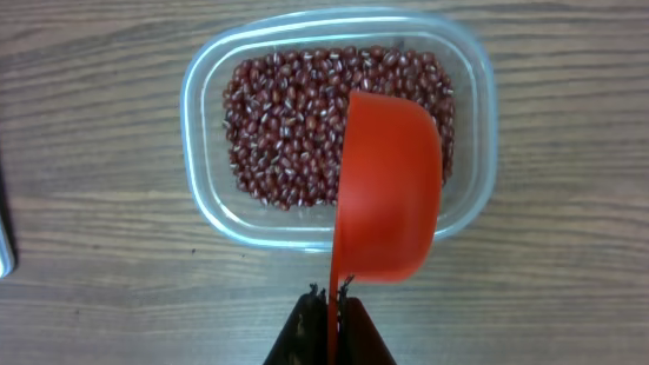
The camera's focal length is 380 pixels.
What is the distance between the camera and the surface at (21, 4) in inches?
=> roughly 10.7 in
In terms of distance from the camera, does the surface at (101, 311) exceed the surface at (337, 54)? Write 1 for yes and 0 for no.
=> 1
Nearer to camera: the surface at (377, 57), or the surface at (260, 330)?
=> the surface at (377, 57)
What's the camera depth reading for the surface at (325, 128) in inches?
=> roughly 8.5 in
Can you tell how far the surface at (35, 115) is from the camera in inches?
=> roughly 11.2 in
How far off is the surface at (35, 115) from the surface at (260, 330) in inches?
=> roughly 9.0 in
